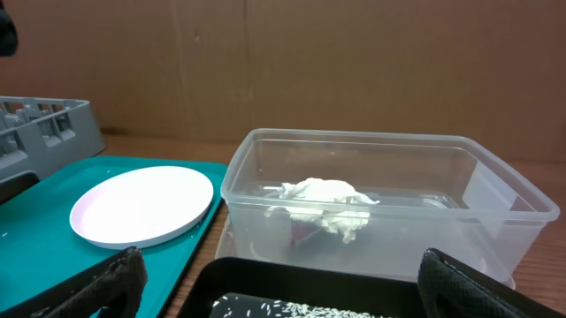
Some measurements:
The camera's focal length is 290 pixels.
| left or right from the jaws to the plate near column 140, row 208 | left |
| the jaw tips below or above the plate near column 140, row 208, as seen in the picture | below |
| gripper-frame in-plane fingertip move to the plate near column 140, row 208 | left: 20.3 centimetres, down: 16.5 centimetres |
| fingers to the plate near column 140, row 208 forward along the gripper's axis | 26.8 centimetres |
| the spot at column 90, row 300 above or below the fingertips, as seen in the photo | below |
